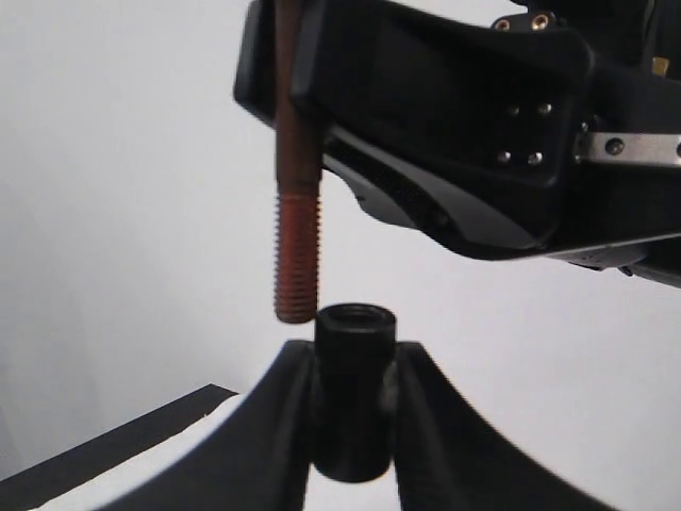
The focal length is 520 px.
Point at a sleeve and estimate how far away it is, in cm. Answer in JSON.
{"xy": [355, 367], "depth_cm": 10.2}
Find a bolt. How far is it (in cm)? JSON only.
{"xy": [296, 244], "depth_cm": 8.9}
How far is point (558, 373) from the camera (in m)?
0.660
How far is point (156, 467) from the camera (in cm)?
67.1
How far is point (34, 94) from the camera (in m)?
0.973
